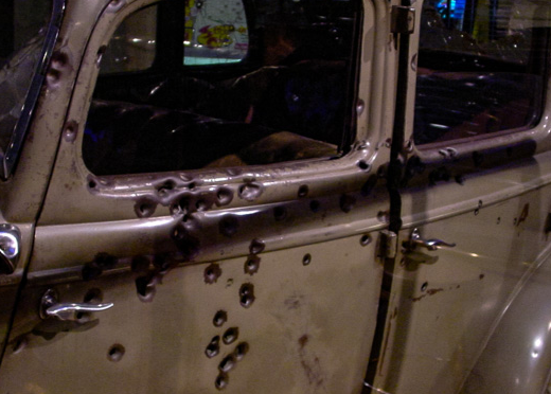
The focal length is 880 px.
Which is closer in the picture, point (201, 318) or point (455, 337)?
point (201, 318)

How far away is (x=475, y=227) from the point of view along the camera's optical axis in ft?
8.10

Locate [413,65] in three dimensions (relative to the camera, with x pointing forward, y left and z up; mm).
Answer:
(2199, -337, 323)

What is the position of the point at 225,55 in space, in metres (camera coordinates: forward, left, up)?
(2.81, 0.16, 0.45)

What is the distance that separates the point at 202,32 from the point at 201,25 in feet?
0.16

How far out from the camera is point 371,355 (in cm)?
230

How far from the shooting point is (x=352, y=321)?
2186 mm

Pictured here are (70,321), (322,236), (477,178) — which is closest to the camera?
(70,321)

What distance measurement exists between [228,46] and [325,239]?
94 centimetres

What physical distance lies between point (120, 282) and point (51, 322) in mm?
161

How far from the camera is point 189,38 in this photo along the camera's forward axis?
2789 millimetres

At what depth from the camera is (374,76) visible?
212 cm

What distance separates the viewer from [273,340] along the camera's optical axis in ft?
6.55

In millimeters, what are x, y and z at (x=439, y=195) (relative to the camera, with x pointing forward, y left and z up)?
(2331, -424, 3)

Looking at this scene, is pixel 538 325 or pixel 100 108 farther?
pixel 538 325

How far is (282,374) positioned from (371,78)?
2.39 ft

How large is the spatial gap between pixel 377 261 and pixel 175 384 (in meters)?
0.63

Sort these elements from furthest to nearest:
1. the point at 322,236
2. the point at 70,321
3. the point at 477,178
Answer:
the point at 477,178 > the point at 322,236 > the point at 70,321

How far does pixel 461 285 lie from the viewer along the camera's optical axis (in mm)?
2462

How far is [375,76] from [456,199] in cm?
46

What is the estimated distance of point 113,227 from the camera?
1689 mm

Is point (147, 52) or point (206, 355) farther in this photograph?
point (147, 52)

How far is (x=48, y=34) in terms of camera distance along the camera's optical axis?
5.48 feet
